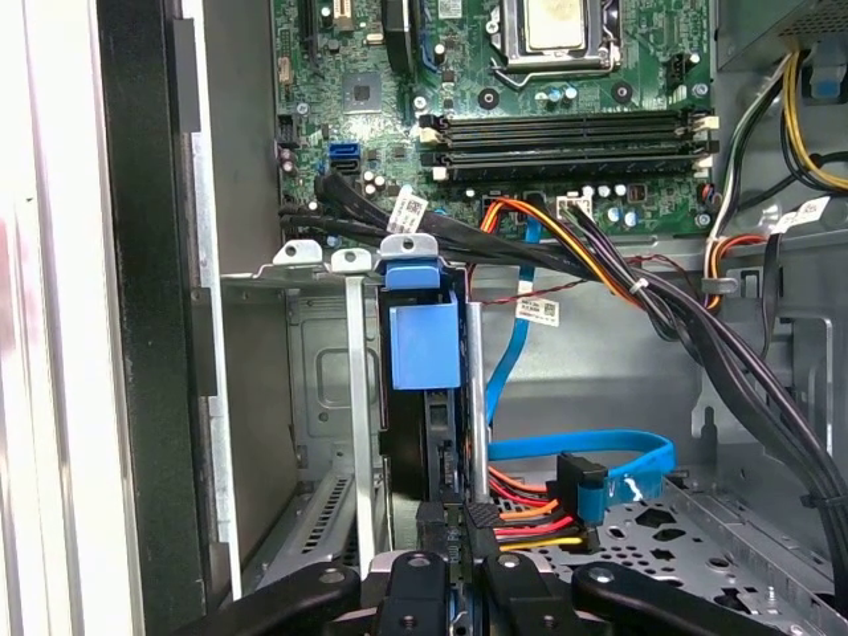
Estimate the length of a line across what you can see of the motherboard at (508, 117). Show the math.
Actual size ≈ 23.8 cm
Opposite edges: (278, 117), (713, 117)
Apparent size = 713 - 278 = 435 px
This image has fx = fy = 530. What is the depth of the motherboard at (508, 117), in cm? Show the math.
Depth = focal length · actual size / apparent size = 530 · 23.8 / 435 = 29.0 cm
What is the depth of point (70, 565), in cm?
33.6
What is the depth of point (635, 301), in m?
0.247
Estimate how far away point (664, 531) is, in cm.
25.9
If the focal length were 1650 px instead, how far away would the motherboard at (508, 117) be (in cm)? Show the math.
Depth = focal length · actual size / apparent size = 1650 · 23.8 / 435 = 90.3 cm
